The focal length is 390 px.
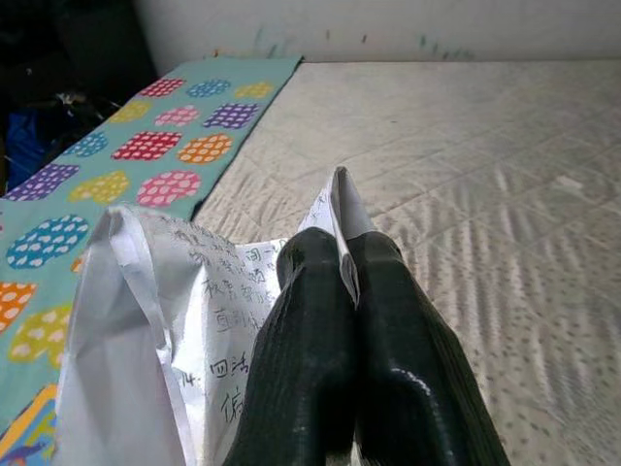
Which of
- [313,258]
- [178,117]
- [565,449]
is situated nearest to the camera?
[313,258]

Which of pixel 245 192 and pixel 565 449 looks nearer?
pixel 565 449

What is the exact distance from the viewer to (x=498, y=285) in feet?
1.762

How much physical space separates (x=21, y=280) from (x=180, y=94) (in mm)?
703

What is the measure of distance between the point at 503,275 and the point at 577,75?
0.805m

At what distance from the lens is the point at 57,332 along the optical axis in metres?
0.553

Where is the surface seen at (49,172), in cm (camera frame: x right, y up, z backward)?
(-57.6, 13.3, -88.9)

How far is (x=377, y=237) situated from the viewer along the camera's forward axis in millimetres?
95

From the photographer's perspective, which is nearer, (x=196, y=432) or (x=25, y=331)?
(x=196, y=432)

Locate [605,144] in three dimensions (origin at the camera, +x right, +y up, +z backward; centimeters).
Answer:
(59.2, 17.4, -78.2)

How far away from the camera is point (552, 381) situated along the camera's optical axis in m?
0.433

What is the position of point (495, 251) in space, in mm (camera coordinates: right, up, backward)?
(278, -30, -585)

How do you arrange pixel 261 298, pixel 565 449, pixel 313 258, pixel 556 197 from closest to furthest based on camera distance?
pixel 313 258, pixel 261 298, pixel 565 449, pixel 556 197

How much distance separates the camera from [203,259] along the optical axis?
0.102 metres

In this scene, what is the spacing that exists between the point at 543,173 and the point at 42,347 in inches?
33.67

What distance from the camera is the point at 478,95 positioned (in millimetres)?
995

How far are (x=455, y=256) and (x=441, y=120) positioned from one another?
445 mm

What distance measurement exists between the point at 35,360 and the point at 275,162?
1.741ft

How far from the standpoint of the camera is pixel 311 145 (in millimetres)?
880

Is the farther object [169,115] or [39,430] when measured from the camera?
[169,115]

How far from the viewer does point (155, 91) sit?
1187mm

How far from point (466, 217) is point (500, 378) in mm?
283

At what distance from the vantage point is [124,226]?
0.311ft
